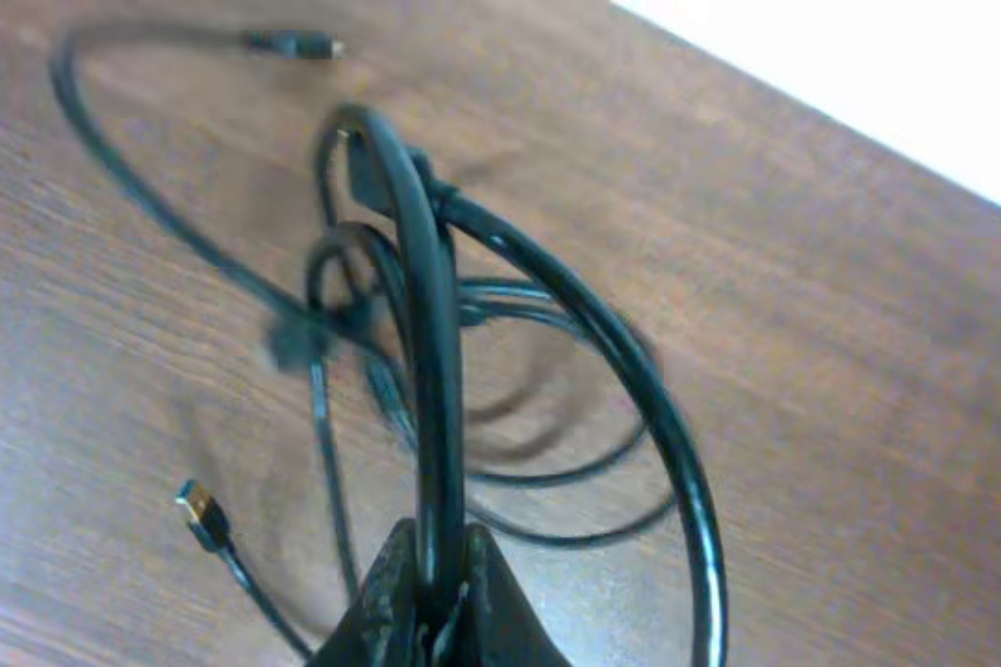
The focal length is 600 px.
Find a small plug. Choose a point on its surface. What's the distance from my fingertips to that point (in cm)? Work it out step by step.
Where the fingertips would meet: at (449, 552), depth: about 9.5 cm
Small plug: at (193, 499), depth: about 27.3 cm
Forward = object depth - fingertip depth = 27.3 - 9.5 = 17.8 cm
Right of the fingertips: about -11.7 cm
Down from the fingertips: about 4.2 cm
Total distance = sqrt(forward^2 + right^2 + down^2) = sqrt(17.8^2 + (-11.7)^2 + 4.2^2) = 21.7 cm
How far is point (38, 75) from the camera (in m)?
0.271
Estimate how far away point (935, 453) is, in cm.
31.0
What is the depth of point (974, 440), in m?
0.312
